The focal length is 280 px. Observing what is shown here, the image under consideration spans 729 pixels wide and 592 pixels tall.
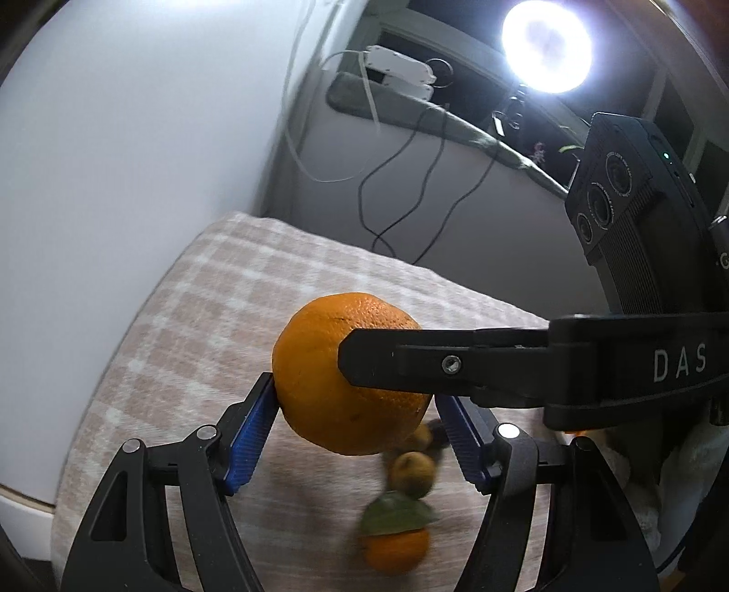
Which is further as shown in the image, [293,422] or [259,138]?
[259,138]

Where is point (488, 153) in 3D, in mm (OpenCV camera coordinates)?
(256, -296, 456)

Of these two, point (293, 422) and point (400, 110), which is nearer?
point (293, 422)

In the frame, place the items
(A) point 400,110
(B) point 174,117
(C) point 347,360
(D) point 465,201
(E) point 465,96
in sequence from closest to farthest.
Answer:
(C) point 347,360 < (B) point 174,117 < (A) point 400,110 < (D) point 465,201 < (E) point 465,96

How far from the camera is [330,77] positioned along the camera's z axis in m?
0.387

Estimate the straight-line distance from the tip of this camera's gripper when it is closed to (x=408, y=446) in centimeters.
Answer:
6.8

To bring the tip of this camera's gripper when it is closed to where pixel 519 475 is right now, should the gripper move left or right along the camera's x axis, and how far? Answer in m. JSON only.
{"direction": "right", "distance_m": 0.042}

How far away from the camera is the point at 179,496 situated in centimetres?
9.7

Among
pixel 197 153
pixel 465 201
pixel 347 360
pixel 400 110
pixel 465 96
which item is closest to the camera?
pixel 347 360

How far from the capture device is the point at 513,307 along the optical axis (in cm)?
36.1

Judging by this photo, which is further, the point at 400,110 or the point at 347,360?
the point at 400,110

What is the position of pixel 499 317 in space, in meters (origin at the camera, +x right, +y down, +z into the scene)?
(0.180, 0.019, 0.327)

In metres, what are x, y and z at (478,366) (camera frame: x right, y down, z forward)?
(0.028, 0.015, 0.060)

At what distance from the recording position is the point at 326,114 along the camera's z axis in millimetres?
433

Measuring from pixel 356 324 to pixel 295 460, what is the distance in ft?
0.317

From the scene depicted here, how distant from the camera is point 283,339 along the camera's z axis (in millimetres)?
108

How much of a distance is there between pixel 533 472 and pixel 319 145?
0.562 meters

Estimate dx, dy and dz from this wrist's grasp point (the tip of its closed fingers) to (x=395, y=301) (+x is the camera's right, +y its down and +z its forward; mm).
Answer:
(36, -37, 143)

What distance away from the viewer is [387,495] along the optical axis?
0.411 ft

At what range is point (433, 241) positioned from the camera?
1.999ft

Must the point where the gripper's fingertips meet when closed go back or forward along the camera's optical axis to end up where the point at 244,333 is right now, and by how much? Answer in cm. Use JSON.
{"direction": "forward", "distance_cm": 5.7}

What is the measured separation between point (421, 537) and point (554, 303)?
0.842 meters

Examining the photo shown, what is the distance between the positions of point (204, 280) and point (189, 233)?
7.2 centimetres

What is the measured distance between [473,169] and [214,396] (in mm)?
560

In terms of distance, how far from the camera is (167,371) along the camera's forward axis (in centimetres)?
14.4

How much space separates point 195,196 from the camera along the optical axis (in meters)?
0.221

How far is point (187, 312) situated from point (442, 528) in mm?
231
